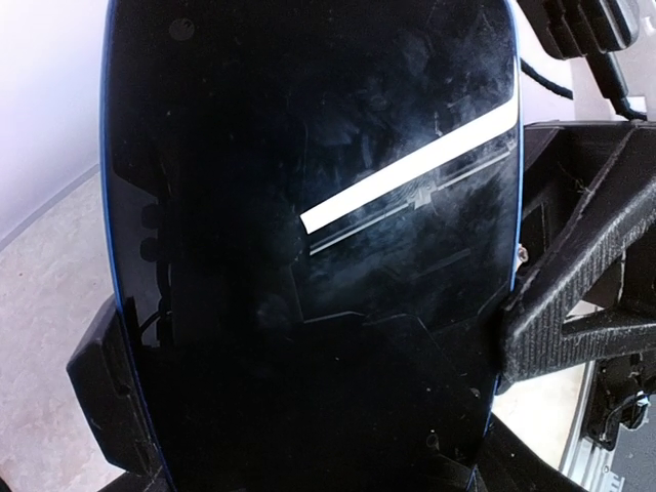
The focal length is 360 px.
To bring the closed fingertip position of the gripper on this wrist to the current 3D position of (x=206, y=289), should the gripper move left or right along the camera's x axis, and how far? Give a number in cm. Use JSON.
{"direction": "left", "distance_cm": 2.1}

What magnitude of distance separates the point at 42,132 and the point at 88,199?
11.0 centimetres

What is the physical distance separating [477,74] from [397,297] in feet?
0.14

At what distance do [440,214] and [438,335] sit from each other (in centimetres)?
2.2

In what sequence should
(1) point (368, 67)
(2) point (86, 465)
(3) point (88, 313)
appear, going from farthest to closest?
(3) point (88, 313) > (2) point (86, 465) > (1) point (368, 67)

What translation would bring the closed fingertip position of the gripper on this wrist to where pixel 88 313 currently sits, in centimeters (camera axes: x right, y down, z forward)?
(-25.5, 1.9, 22.6)

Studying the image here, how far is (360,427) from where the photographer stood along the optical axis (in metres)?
0.07

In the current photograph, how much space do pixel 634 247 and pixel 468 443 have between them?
0.224 feet

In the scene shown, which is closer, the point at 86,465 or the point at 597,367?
the point at 86,465

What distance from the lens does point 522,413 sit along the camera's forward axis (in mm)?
346

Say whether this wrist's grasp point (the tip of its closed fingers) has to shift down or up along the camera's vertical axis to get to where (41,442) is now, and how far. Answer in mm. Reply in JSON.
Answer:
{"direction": "down", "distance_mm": 138}

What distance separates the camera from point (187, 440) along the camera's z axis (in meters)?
0.06

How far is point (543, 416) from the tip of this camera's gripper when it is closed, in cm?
38.9

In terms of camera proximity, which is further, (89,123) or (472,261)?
(89,123)

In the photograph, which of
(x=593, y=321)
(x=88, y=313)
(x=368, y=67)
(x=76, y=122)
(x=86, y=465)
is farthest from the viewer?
(x=76, y=122)

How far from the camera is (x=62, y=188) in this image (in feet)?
1.33

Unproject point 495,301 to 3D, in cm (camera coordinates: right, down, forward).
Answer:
(3.2, 1.1, 6.4)

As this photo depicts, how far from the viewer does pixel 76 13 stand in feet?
0.92

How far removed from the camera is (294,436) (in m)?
0.07

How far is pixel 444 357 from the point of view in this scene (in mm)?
65

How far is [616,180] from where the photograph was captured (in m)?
0.06

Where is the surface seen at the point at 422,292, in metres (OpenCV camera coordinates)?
(0.016, 0.008, 0.062)

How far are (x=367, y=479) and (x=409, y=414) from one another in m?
0.02

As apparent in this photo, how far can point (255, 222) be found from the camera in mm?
54

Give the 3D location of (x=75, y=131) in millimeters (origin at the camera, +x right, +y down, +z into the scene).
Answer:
(-338, -153, 384)

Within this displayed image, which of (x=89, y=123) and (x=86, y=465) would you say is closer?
(x=86, y=465)
